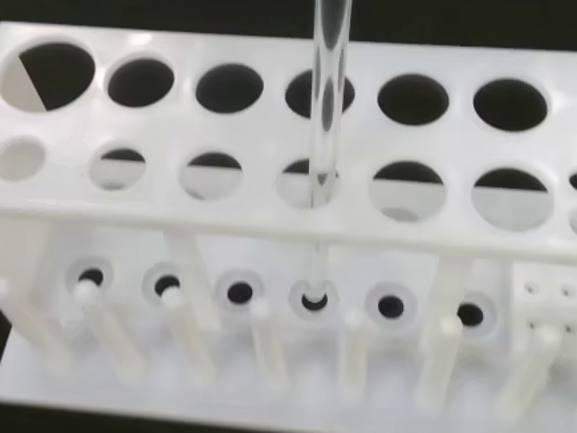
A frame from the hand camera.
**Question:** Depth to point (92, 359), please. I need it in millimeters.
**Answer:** roughly 295 millimeters

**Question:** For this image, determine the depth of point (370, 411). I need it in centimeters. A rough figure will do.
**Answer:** roughly 28 centimeters

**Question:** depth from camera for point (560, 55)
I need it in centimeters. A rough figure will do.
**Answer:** roughly 25 centimeters

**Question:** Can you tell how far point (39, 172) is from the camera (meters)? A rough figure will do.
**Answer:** roughly 0.24 meters

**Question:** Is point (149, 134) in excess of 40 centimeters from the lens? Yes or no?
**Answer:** no

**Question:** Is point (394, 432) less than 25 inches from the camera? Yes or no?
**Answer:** yes

